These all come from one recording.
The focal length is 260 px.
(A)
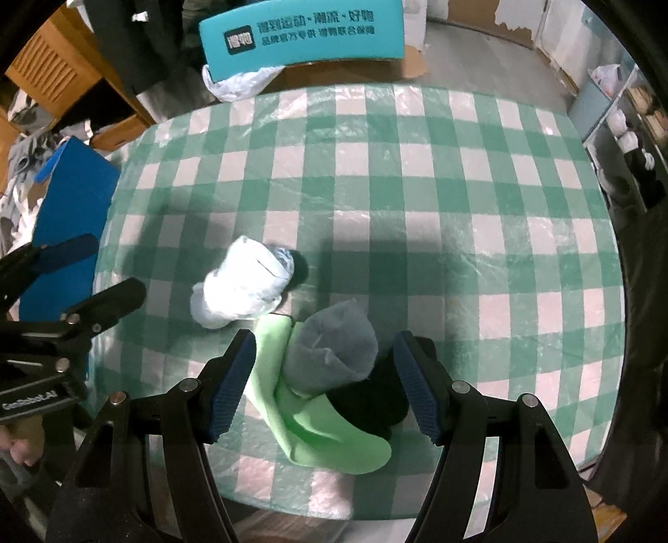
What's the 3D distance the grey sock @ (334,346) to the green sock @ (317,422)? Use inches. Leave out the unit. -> 1.8
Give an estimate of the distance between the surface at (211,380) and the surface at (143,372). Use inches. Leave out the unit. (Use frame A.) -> 7.5
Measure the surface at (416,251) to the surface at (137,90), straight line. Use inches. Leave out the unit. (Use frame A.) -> 26.2
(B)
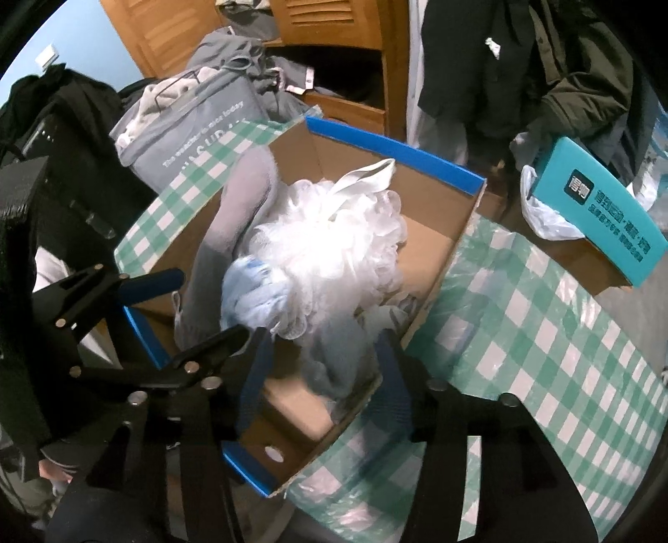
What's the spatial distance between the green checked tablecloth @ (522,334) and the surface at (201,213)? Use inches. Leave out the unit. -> 14.6
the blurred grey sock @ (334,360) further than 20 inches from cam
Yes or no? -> no
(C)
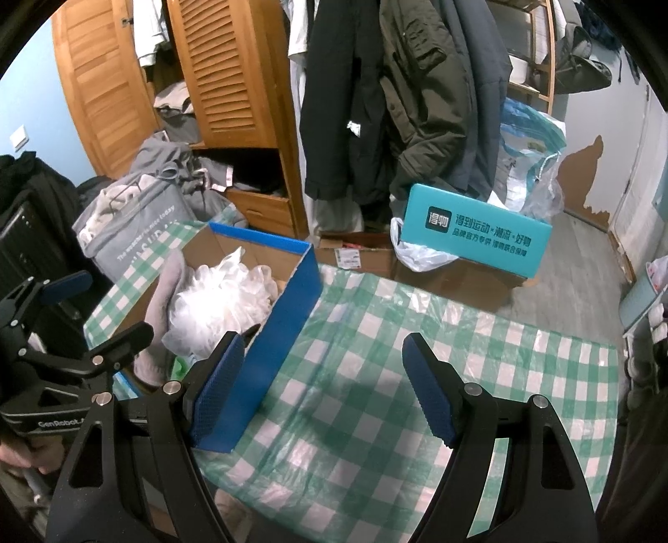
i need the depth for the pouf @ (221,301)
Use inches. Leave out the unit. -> 12.7
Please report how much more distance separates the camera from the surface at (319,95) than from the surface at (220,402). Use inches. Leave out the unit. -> 16.5
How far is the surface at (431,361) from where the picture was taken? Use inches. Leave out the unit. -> 3.5
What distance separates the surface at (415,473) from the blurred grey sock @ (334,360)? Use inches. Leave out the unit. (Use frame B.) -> 6.0
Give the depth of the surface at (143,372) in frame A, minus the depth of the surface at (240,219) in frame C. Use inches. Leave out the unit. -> -34.0
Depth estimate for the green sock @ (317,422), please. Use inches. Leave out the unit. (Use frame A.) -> 5.0
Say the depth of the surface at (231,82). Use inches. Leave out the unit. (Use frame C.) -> 24.2
